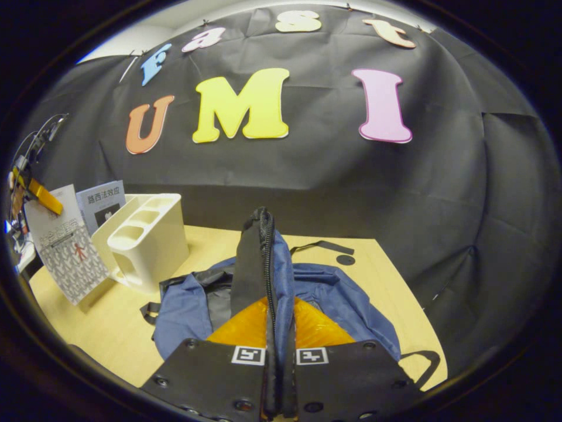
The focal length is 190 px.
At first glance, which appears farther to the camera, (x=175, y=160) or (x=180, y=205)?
(x=175, y=160)

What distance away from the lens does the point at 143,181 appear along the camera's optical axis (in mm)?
707

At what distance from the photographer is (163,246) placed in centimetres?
36.9

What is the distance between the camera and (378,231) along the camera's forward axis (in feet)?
1.964

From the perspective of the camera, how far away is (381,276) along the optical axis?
16.88 inches

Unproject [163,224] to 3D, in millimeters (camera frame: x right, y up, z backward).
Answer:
(-260, -27, -368)

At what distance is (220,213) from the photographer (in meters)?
0.690

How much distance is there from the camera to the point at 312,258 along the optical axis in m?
0.527

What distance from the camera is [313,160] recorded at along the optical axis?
1.839 ft

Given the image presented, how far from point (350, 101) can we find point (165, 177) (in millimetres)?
756

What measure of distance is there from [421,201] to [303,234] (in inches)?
17.09

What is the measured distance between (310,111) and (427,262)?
728 millimetres

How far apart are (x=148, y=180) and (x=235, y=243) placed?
1.759 feet

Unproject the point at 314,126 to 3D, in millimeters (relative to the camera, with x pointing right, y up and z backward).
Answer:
(100, 291, -529)

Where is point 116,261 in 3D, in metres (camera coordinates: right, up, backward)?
(-0.361, -0.113, -0.289)

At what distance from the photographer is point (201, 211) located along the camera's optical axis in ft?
2.311

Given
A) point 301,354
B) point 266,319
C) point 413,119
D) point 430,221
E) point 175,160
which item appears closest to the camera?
point 301,354

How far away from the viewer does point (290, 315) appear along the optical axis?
0.326ft

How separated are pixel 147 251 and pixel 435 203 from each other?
32.09 inches

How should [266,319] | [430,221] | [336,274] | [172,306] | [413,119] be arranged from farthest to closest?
1. [430,221]
2. [413,119]
3. [336,274]
4. [172,306]
5. [266,319]

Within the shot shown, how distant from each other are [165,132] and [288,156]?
53.8 cm

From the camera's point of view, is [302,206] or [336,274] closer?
[336,274]

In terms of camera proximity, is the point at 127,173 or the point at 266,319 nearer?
the point at 266,319
